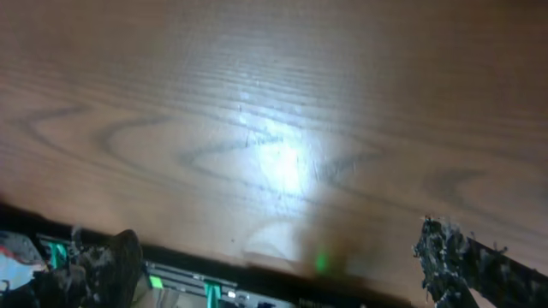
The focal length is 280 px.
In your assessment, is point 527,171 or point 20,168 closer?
point 527,171

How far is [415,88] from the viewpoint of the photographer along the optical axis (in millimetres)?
196

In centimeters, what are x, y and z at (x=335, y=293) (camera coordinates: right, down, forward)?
(8.0, 17.6, 34.6)

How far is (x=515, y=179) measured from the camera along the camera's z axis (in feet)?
0.706

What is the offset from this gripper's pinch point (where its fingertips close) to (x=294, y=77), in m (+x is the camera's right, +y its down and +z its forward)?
(0.018, -0.092, 0.116)

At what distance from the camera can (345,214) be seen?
272 mm

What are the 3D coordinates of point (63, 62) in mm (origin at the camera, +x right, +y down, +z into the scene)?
(-187, -82, 248)

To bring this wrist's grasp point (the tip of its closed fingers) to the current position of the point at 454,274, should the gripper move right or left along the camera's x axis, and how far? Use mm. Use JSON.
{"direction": "right", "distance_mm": 52}

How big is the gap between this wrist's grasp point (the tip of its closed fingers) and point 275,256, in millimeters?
254

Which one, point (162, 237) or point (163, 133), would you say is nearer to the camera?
point (163, 133)

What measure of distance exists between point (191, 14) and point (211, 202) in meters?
0.186

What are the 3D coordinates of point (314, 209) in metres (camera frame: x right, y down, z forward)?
(0.043, 0.056, 0.278)

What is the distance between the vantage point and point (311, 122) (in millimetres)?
228

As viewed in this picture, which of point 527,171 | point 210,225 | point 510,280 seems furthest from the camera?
point 210,225

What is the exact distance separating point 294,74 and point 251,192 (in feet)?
0.426

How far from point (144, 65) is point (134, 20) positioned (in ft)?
0.115

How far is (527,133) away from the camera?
0.195 meters

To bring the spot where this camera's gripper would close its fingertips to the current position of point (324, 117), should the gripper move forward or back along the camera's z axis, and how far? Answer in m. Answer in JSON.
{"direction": "forward", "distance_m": 0.128}

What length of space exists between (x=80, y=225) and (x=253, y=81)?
349mm

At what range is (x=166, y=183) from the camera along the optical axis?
1.000 ft

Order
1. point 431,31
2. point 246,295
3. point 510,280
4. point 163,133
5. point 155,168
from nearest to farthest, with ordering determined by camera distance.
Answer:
point 510,280, point 431,31, point 163,133, point 155,168, point 246,295

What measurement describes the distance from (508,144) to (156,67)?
0.280 m

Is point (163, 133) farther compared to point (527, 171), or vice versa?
point (163, 133)

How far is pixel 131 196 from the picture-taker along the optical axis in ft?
1.087

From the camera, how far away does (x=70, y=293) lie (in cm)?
6.3

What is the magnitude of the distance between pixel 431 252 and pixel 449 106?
149 millimetres

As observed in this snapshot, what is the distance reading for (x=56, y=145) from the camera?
311 mm
